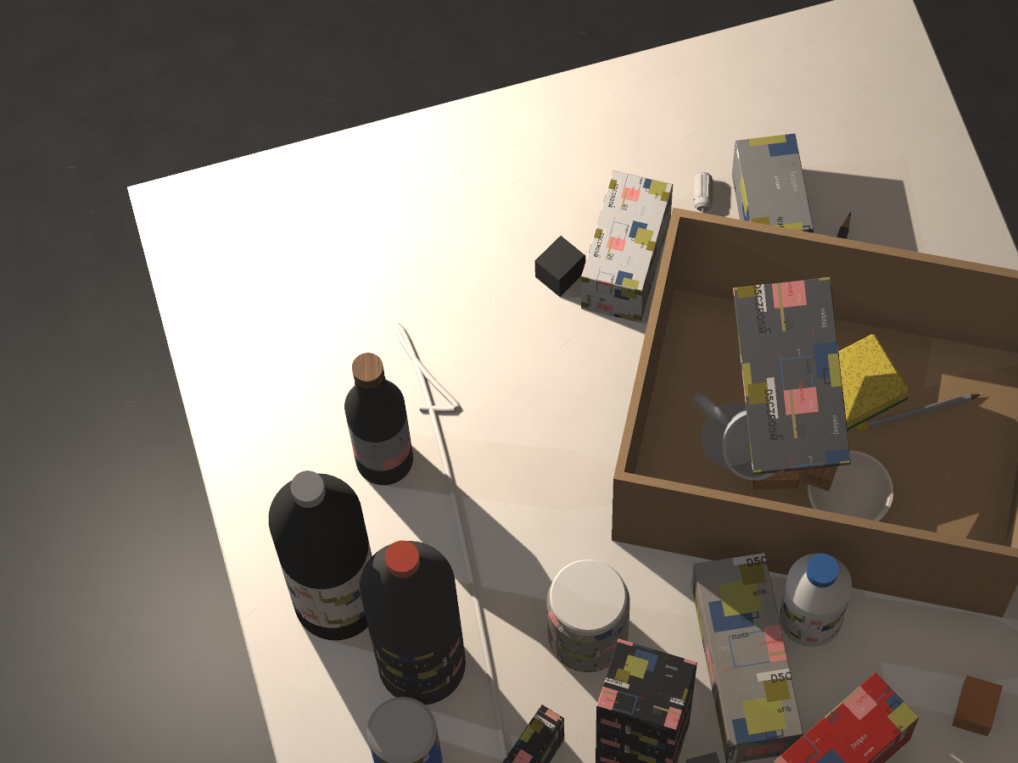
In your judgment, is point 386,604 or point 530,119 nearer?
point 386,604

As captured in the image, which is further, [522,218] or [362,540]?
[522,218]

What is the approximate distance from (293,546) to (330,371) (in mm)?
376

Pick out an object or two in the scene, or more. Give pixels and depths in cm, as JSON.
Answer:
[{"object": "pencil", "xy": [915, 411], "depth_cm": 268.8}]

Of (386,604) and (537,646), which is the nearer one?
(386,604)

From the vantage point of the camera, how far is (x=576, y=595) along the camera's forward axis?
249.6cm

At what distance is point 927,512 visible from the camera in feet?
8.694

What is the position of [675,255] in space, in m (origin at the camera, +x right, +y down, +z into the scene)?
(0.171, -0.129, 2.663)

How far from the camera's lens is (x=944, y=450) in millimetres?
2677

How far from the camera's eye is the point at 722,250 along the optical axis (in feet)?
8.708

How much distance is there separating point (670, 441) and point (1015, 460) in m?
0.354

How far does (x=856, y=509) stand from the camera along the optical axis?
2649 mm

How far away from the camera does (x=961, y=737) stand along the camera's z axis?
8.386ft

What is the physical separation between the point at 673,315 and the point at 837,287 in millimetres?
183

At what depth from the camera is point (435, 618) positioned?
2.373 metres

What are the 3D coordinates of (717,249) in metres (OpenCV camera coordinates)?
(0.213, -0.135, 2.655)

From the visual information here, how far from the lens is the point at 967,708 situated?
8.329 feet

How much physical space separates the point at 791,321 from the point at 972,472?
27.9 centimetres
